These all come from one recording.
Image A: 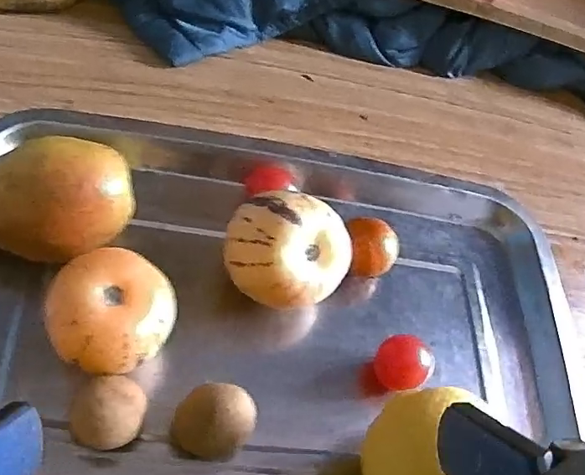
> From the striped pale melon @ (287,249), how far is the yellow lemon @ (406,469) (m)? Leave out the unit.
0.095
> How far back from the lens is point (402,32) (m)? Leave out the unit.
0.400
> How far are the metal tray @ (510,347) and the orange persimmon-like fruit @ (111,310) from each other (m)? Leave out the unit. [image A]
0.195
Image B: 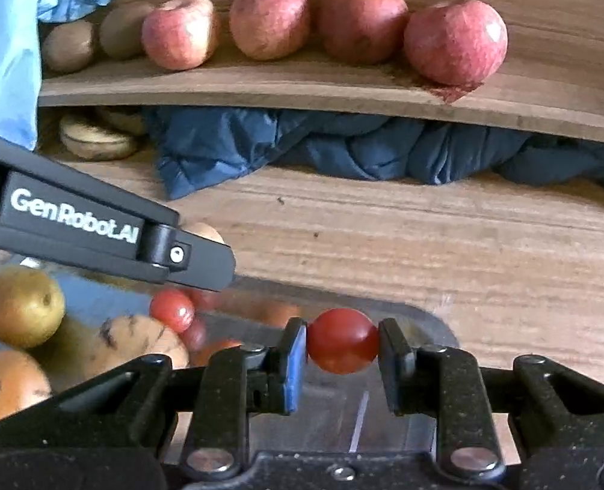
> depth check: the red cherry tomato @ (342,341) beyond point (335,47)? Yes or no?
No.
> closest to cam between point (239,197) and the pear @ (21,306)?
pear @ (21,306)
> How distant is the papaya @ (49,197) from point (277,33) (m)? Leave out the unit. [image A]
0.220
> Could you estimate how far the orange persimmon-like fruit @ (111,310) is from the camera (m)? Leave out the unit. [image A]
0.208
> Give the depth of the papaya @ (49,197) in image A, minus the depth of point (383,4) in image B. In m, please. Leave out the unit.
-0.051
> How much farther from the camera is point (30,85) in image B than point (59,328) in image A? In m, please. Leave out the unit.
0.139
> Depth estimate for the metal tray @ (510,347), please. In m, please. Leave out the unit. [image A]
0.294
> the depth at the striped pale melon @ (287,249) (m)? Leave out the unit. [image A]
0.243
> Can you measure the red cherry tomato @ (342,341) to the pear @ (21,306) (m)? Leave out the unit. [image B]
0.188
